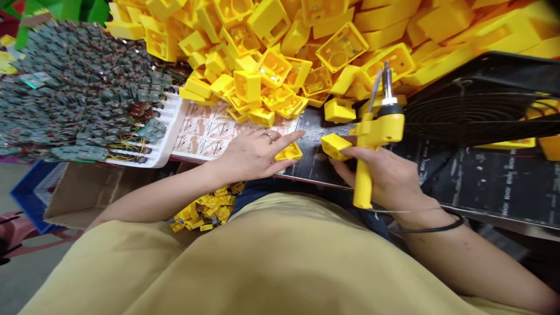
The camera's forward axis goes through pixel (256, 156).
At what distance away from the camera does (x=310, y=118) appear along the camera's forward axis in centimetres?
26.5

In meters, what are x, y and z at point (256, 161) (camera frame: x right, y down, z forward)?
(0.000, 0.008, 0.185)

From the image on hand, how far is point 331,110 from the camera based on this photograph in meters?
0.23

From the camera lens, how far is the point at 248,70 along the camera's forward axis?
8.11 inches

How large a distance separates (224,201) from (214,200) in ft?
0.12

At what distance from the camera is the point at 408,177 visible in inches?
6.05

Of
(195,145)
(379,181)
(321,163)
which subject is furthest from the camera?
(195,145)

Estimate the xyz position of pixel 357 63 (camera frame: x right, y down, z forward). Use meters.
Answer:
(0.150, -0.185, 0.207)

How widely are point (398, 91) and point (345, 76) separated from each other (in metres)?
0.09

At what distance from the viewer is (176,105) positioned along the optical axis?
11.55 inches

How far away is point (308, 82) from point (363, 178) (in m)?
0.21

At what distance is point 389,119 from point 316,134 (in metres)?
0.12

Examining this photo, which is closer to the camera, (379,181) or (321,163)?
(379,181)

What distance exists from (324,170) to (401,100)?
17.2 centimetres

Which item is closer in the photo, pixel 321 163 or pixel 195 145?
pixel 321 163

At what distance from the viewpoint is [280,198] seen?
32.9cm

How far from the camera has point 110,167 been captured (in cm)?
71.4

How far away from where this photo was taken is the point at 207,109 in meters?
0.31

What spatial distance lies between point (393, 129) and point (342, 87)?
11.6 centimetres

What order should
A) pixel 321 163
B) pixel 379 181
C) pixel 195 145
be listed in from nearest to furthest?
pixel 379 181 → pixel 321 163 → pixel 195 145

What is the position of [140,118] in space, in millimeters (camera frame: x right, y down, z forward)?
(-235, -104, 282)

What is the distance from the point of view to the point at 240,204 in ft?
1.36
